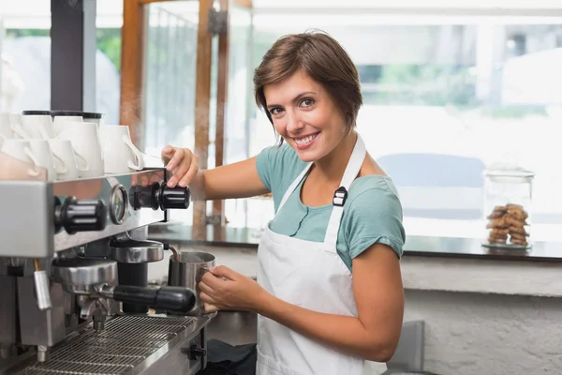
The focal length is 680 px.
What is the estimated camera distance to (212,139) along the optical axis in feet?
8.70

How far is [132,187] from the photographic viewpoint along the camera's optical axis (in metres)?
1.06

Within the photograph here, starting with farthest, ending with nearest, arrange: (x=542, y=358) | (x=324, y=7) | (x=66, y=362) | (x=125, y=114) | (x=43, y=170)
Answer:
(x=324, y=7)
(x=125, y=114)
(x=542, y=358)
(x=66, y=362)
(x=43, y=170)

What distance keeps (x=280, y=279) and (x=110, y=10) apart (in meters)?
2.84

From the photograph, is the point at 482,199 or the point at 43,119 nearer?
the point at 43,119

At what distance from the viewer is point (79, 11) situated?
222 centimetres

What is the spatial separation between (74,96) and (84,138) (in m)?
1.26

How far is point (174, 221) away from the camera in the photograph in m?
2.65

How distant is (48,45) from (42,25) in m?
0.16

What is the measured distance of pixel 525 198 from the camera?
2.22 metres

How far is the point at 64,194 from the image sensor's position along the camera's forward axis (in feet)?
2.78

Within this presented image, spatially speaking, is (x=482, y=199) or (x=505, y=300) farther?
(x=482, y=199)

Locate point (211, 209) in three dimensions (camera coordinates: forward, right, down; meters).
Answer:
(2.61, -0.27, 0.08)

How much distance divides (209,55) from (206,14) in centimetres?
16

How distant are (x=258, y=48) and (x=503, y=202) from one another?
1389 millimetres

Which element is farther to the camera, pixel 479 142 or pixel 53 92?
pixel 479 142

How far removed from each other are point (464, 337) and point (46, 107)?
363 cm

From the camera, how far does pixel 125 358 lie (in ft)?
3.44

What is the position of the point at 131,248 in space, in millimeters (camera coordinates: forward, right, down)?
(1148, -252, 103)

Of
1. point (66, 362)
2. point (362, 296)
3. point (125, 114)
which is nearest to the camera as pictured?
point (66, 362)

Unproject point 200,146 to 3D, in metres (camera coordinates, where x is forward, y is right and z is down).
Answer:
(2.63, -0.31, -0.16)

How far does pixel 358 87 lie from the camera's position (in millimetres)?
1350

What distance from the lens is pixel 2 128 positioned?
3.42ft
